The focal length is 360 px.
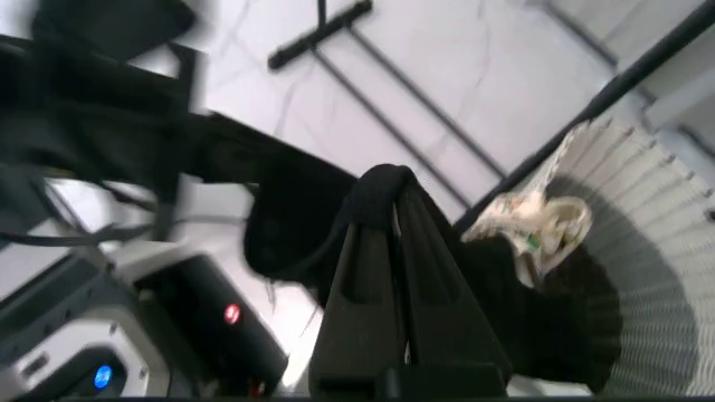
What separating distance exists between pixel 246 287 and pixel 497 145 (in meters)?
0.801

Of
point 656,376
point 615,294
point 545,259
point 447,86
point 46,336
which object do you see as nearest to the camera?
point 46,336

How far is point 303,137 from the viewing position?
1.033 metres

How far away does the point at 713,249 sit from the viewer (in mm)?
548

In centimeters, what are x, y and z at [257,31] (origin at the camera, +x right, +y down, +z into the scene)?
(-30.7, -53.5, 113.7)

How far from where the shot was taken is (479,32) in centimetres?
118.6

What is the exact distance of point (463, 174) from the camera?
3.361 feet

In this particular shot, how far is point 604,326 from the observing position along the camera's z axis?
29.90 inches

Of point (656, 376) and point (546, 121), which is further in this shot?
point (546, 121)

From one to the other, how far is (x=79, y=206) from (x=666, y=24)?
64.85 inches

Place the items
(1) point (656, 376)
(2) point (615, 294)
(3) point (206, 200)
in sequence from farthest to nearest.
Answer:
(3) point (206, 200) > (2) point (615, 294) > (1) point (656, 376)

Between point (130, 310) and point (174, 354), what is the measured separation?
0.244 ft

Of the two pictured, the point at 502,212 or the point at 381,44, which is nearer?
the point at 502,212

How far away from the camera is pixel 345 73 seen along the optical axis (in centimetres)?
110.9

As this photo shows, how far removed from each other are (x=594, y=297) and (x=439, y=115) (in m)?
0.616

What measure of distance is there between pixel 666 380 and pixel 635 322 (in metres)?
0.123

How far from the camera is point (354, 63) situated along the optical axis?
1.122m

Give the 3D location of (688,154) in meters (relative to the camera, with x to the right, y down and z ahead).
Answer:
(1.008, -0.141, 1.077)

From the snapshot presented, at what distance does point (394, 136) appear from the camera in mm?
1049

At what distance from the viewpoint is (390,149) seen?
1038 mm

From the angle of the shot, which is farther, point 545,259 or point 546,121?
point 546,121

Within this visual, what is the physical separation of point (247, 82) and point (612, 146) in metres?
0.930

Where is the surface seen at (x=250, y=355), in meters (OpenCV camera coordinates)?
(-0.177, 0.263, 0.614)
